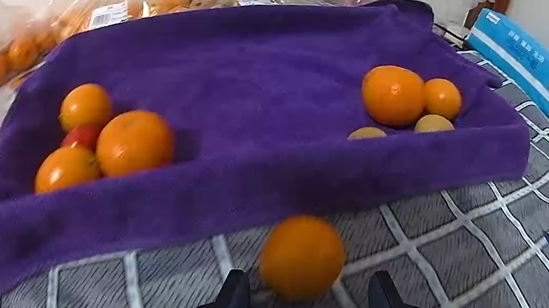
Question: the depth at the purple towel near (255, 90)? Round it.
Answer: 21 cm

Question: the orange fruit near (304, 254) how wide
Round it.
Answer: 3 cm

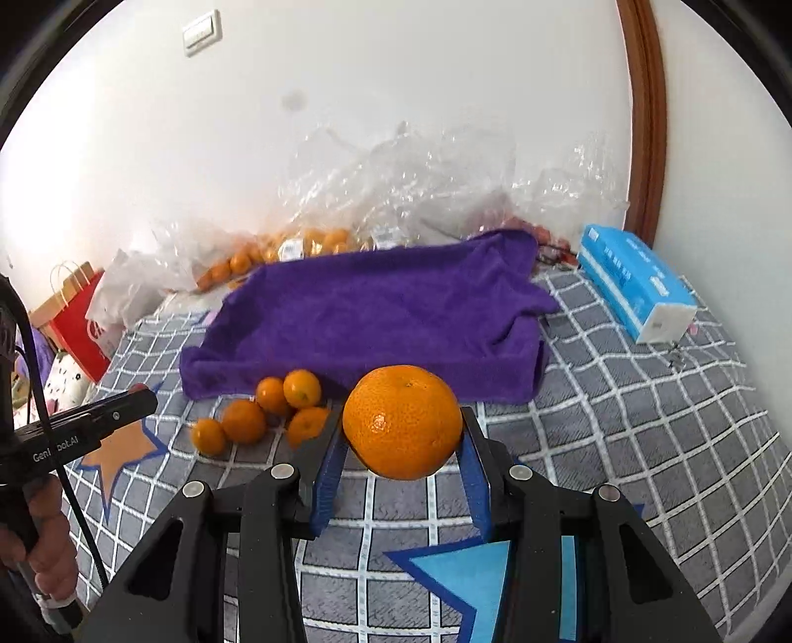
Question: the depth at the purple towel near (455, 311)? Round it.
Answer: 32 cm

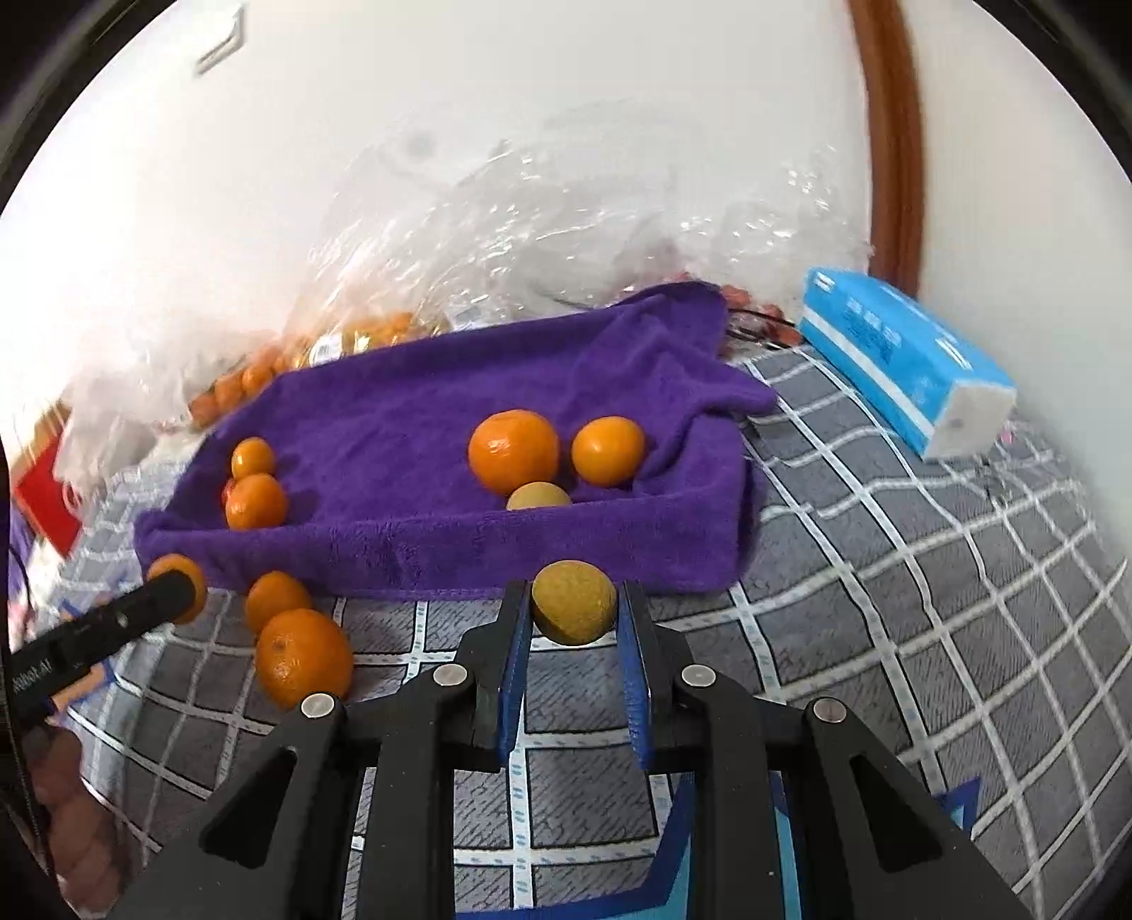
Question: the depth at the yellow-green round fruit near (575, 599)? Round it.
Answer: 11 cm

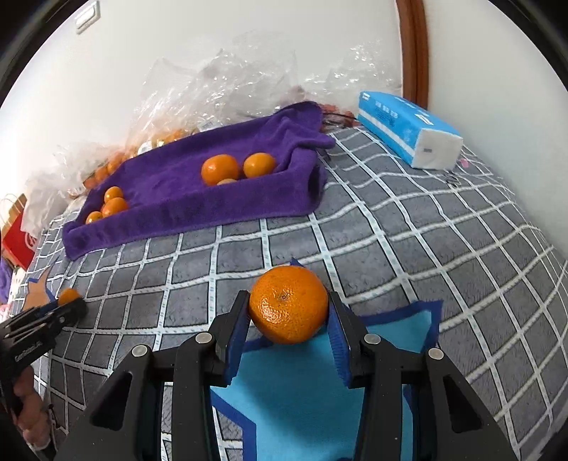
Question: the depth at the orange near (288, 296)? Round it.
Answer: 10 cm

